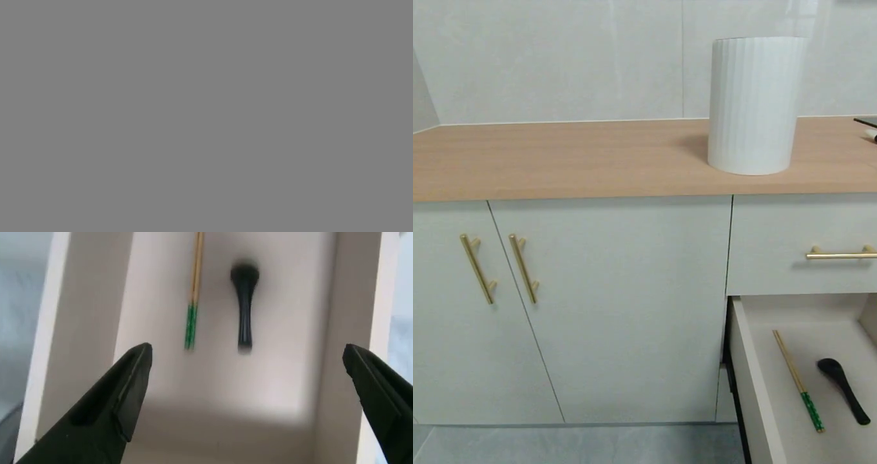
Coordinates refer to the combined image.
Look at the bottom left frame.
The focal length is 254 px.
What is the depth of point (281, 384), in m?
0.413
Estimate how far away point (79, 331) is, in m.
0.316
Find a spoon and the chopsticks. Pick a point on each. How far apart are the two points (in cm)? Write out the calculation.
Spoon: at (243, 306), depth ≈ 39.7 cm
Chopsticks: at (194, 283), depth ≈ 41.2 cm
Gap in the image plane ≈ 8.9 cm
Depth gap = 41.2 - 39.7 = 1.5 cm
Distance = √(gap in the image plane² + depth gap²) = √(8.9² + 1.5²) = 9.0 cm
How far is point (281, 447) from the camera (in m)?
0.408
